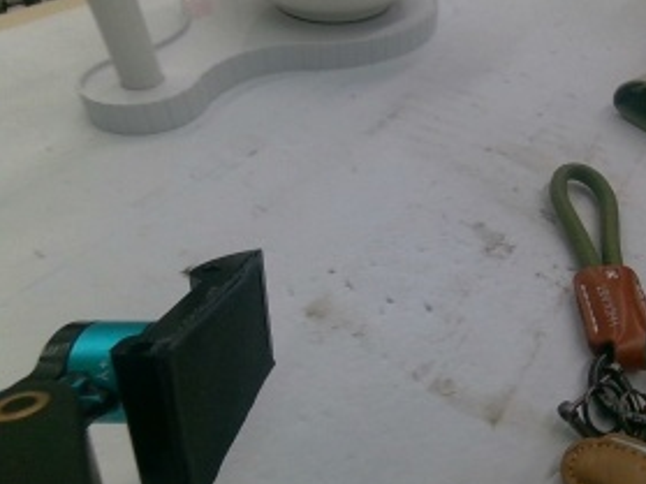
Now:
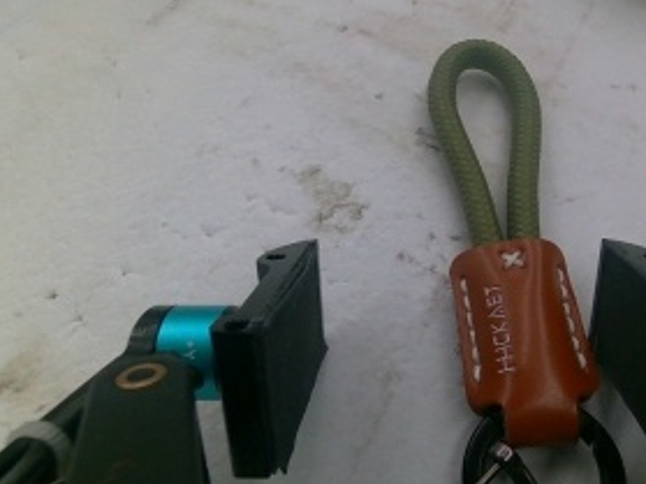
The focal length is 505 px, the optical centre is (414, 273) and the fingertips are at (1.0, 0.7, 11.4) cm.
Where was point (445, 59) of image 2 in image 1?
[560, 171]
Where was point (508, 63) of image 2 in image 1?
[596, 177]
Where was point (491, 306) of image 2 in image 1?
[602, 295]
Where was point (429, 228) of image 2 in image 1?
[553, 262]
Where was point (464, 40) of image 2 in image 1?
[568, 163]
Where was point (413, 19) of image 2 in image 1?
[532, 149]
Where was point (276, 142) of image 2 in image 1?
[455, 206]
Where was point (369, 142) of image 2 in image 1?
[512, 213]
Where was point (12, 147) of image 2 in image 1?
[294, 191]
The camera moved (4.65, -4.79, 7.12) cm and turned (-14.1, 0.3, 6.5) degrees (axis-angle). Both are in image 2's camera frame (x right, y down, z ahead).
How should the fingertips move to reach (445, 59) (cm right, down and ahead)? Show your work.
Match in image 1: (560, 171)
Lens distortion: small
Corrected for the turn = (560, 171) rotated by (14.1, -0.3, -6.5) degrees = (549, 15)
Shift in x = 549 − 445 = 104 px
Pixels from centre = 549 − 414 = 135 px
Depth = (focal length × move right − pixels from centre × move ahead) / shift = (505 × 4.65 − 135 × 7.12) / 104 = (2348.25 − 961.2) / 104 = 1387.05 / 104 = 13.3 cm
Right of the camera = (x − centre x) × depth / focal length = (445 − 414) × 13.3 / 505 = 0.8 cm
Down from the camera = (y − centre y) × depth / focal length = (59 − 273) × 13.3 / 505 = -5.6 cm
From the fingertips = (right, down, depth) − fingertips = (0.8, -5.6, 13.3) − (1.0, 0.7, 11.4) = (-0.2, -6.3, 1.9) cm
Between the fingers? no
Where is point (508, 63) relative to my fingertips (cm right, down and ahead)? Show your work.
Match in image 1: (596, 177)
Lens distortion: small
Corrected for the turn = (596, 177) rotated by (14.1, -0.3, -6.5) degrees = (588, 17)
Shift in x = 588 − 508 = 80 px
Pixels from centre = 588 − 414 = 174 px
Depth = (focal length × move right − pixels from centre × move ahead) / shift = (505 × 4.65 − 174 × 7.12) / 80 = (2348.25 − 1238.88) / 80 = 1109.37 / 80 = 13.9 cm
Right of the camera = (x − centre x) × depth / focal length = (508 − 414) × 13.9 / 505 = 2.6 cm
Down from the camera = (y − centre y) × depth / focal length = (63 − 273) × 13.9 / 505 = -5.8 cm
From the fingertips = (right, down, depth) − fingertips = (2.6, -5.8, 13.9) − (1.0, 0.7, 11.4) = (1.6, -6.5, 2.5) cm
Between the fingers? no
